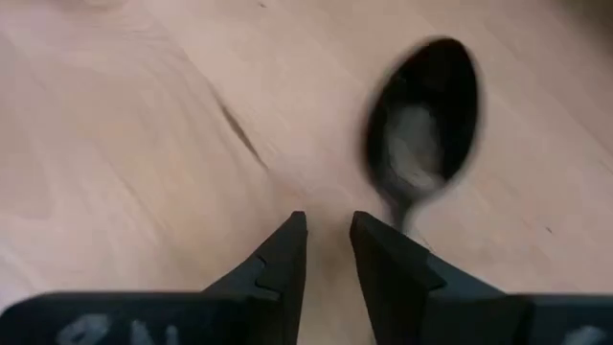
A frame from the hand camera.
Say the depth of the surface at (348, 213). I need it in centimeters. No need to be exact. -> 11 cm
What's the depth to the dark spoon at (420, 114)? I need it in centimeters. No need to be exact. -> 11 cm
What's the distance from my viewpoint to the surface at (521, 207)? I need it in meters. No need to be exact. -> 0.11 m
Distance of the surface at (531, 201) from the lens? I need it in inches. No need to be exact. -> 4 in
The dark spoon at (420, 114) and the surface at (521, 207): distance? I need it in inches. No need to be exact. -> 2 in
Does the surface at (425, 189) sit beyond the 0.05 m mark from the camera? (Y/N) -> Y
